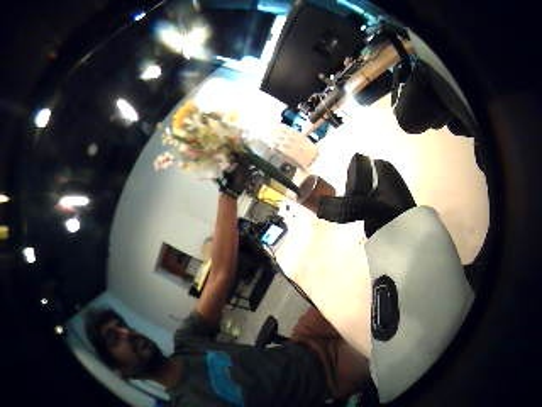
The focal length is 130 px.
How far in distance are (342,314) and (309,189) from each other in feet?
1.147

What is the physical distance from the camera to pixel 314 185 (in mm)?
388

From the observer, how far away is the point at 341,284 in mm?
253

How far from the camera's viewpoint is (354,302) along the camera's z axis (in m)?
0.198

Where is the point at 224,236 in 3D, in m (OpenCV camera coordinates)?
(-0.104, 0.067, 0.351)

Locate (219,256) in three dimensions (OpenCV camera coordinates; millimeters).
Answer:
(-120, 125, 346)

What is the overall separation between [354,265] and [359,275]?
0.092 ft

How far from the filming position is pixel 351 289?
0.222 metres

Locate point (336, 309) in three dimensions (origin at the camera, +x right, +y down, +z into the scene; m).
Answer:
(0.168, 0.220, 0.227)

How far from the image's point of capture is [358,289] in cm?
20.8

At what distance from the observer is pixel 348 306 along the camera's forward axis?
0.207m

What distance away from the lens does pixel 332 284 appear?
10.83 inches

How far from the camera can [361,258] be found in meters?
0.235

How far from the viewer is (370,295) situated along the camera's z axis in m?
0.176
